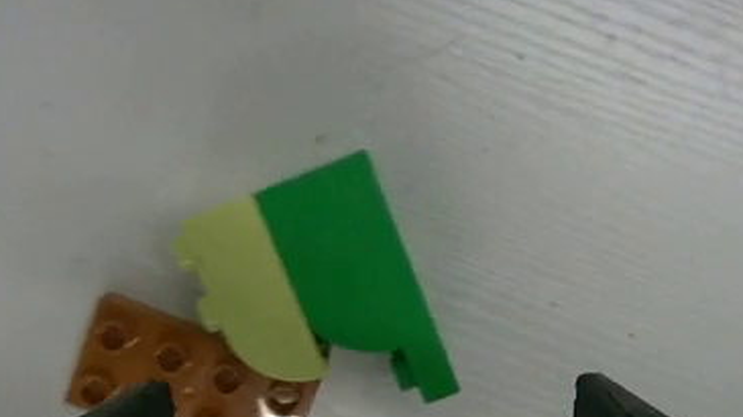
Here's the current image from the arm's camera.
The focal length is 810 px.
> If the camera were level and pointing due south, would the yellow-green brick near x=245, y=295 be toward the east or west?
East.
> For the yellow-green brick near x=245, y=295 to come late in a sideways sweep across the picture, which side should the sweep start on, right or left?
Right.
